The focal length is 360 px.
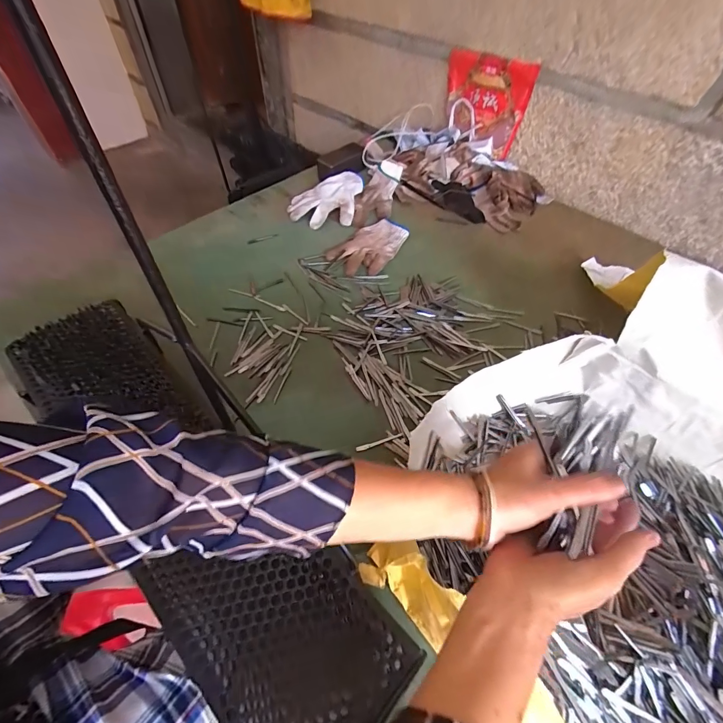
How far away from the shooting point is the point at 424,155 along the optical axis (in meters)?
0.905

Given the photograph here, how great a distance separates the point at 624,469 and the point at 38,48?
2.071 ft

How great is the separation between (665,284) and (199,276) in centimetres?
75.6

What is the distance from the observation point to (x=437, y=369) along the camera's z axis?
1.882 ft

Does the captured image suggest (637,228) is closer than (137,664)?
No

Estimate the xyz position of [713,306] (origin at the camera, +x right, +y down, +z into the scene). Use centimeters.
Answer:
(41.7, -6.5, 43.2)

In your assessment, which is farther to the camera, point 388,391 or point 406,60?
point 406,60

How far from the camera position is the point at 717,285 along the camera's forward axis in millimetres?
422

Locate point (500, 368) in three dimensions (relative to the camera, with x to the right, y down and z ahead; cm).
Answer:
(19.0, 1.0, 49.7)

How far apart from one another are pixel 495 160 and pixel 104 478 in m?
1.016

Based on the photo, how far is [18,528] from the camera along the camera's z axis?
0.166 meters

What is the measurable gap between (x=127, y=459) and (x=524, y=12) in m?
1.015

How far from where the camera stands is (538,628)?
246 millimetres

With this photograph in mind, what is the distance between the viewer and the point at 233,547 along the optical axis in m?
0.256

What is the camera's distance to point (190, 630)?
0.319m

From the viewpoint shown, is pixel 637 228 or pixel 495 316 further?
pixel 637 228

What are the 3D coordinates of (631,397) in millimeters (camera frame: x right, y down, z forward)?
(382, 50, 515)

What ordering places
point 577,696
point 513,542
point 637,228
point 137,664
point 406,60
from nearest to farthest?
point 513,542 < point 577,696 < point 137,664 < point 637,228 < point 406,60

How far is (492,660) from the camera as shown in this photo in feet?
0.795

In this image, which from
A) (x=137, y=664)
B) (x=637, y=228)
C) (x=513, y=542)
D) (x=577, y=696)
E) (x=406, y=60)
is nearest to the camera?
(x=513, y=542)

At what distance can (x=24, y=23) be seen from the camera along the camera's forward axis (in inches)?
5.92

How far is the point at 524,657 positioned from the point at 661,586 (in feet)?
0.788

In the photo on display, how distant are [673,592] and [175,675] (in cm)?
51.9
